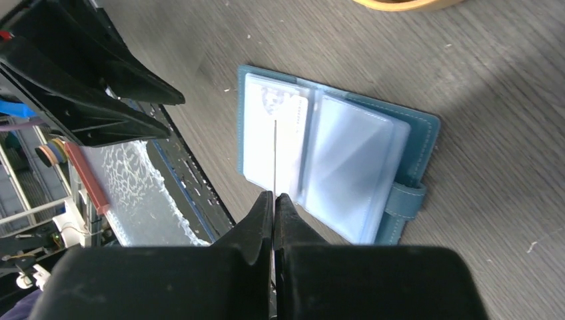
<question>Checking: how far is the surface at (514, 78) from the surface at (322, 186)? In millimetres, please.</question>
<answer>Approx. 123 mm</answer>
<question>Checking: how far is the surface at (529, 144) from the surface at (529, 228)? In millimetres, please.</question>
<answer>Approx. 43 mm</answer>
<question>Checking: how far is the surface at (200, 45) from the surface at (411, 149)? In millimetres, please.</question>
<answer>Approx. 214 mm</answer>
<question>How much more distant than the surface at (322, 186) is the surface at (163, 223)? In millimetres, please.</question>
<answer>Approx. 280 mm</answer>
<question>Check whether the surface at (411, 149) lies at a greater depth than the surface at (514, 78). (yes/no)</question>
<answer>Yes</answer>
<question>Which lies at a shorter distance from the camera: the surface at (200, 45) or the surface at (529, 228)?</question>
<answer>The surface at (529, 228)</answer>
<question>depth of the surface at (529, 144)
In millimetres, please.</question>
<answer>Approx. 132 mm</answer>
